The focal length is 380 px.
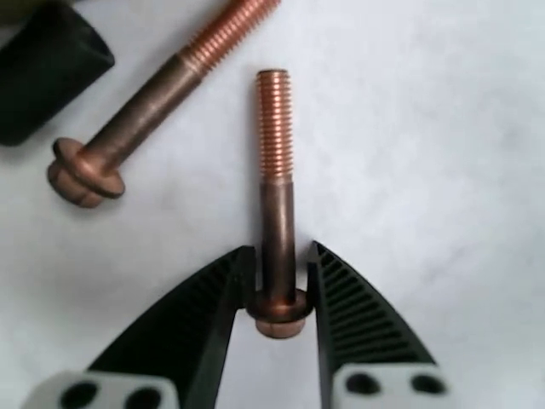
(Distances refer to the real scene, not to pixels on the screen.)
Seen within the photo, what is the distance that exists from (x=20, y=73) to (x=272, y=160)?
2.72 inches

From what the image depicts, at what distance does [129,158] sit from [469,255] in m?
0.117

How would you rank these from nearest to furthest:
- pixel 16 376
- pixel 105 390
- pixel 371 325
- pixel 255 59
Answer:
pixel 105 390 → pixel 371 325 → pixel 255 59 → pixel 16 376

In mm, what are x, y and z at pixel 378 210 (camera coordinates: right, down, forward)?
(34, 2, 124)

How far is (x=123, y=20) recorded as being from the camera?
0.111m

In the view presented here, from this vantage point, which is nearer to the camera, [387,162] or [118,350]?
[118,350]

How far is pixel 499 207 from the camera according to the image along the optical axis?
12.4 cm

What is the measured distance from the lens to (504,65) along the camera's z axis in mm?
112

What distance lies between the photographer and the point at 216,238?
131 mm

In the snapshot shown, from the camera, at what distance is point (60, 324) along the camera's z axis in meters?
0.138

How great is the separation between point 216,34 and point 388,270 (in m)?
0.092

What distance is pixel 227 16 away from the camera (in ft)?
0.346

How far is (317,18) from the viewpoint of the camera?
0.356 ft

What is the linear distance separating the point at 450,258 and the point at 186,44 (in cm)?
11.0

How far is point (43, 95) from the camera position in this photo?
0.326 feet

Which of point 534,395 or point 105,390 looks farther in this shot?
point 534,395

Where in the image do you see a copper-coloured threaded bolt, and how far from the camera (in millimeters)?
(275,169), 118 millimeters

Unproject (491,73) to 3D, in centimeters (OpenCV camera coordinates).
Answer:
(6.4, -3.8, 11.2)
